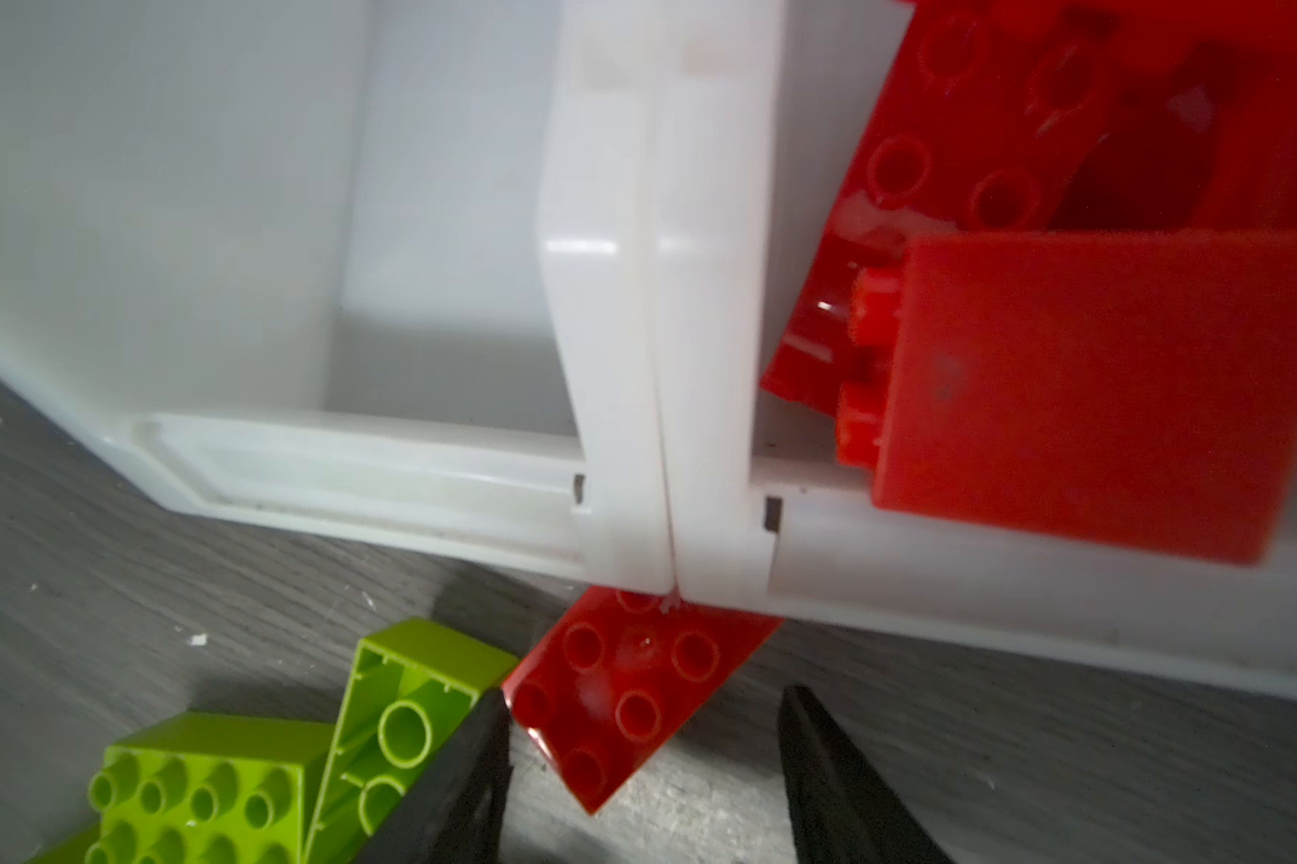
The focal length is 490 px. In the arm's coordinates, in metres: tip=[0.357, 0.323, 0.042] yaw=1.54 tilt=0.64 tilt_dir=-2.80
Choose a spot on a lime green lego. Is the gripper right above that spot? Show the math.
Lime green lego: at (420, 669)
Spot straight below the gripper: (649, 704)
Offset right in the image ≈ -0.050 m
Offset up in the image ≈ 0.003 m
Image right, in the arm's axes = (cos(yaw), sin(yaw)) = (cos(1.54), sin(1.54)) = (0.031, 1.000)
Image up, in the arm's axes = (-sin(yaw), cos(yaw)) = (-1.000, 0.031)
Move = offset right × image right + offset up × image up = -0.050 × (0.031, 1.000) + 0.003 × (-1.000, 0.031) = (-0.005, -0.050) m
Target = tip + move = (0.357, 0.323) + (-0.005, -0.050) = (0.352, 0.273) m
Distance to move = √((-0.005)² + (-0.050)²) = 0.050 m
Lined up (within 0.02 m)? 0.050 ≥ 0.02, so no
